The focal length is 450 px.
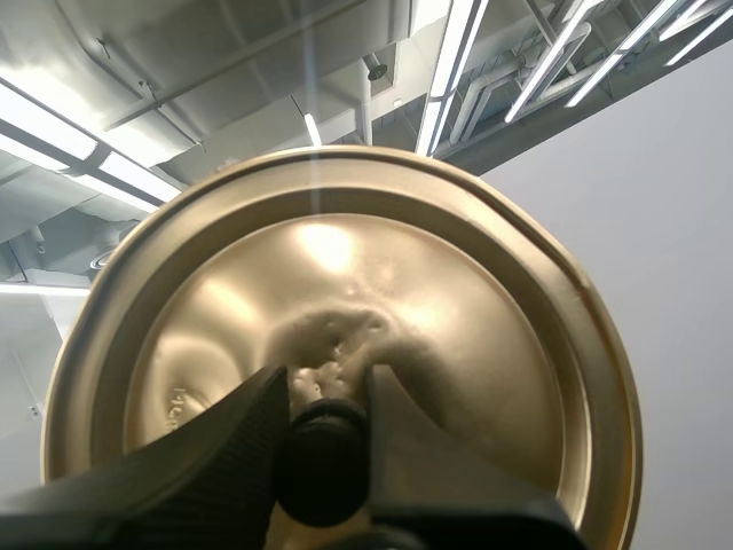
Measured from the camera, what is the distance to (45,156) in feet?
1.349

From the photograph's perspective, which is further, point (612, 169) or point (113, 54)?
point (113, 54)

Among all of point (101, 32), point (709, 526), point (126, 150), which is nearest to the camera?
point (709, 526)

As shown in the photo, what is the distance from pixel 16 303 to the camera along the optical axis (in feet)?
2.607

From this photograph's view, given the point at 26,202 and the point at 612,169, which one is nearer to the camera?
the point at 612,169

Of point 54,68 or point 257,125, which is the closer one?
point 54,68

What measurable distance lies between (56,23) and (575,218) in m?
0.460

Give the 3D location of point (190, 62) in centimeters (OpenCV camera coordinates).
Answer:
(-18.4, -21.2, 44.3)

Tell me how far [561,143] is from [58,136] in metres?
0.434

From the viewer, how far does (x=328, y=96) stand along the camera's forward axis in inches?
21.11

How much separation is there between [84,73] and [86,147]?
0.068m

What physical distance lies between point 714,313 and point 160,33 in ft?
1.685

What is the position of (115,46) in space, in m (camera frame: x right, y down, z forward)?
(-0.241, -0.211, 0.409)

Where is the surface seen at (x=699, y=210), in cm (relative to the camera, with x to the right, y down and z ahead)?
(22.8, -4.5, 31.0)

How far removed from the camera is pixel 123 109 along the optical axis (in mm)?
463

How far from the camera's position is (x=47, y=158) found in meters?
0.413

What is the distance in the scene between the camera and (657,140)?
31.6cm

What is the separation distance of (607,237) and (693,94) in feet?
0.383

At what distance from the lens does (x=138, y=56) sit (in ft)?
1.386

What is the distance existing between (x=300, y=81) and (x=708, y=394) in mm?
481

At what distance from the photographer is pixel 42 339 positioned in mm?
802

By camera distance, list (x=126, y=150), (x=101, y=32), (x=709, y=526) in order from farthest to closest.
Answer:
(x=126, y=150) → (x=101, y=32) → (x=709, y=526)

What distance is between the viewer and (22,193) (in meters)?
0.501
